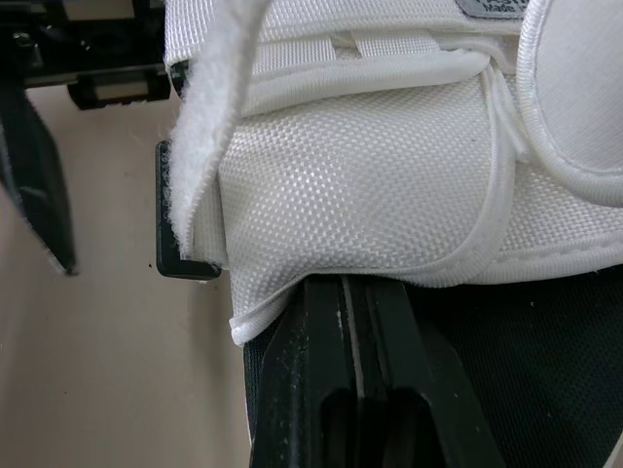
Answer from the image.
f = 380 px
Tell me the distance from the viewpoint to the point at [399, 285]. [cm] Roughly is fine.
7
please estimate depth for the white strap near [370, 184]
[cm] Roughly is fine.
7
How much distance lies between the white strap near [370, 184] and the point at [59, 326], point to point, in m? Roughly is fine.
0.13
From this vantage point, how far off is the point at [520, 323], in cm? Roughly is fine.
9
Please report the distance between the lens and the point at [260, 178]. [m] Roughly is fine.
0.07
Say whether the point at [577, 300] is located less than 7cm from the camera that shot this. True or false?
false
